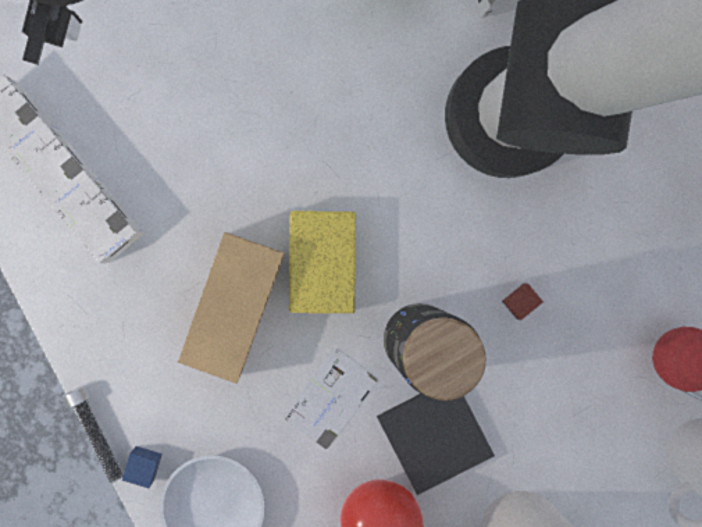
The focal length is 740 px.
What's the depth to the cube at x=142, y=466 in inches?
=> 27.2
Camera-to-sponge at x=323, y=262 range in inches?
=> 27.4
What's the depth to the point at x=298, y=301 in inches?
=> 27.4
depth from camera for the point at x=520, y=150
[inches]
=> 27.6
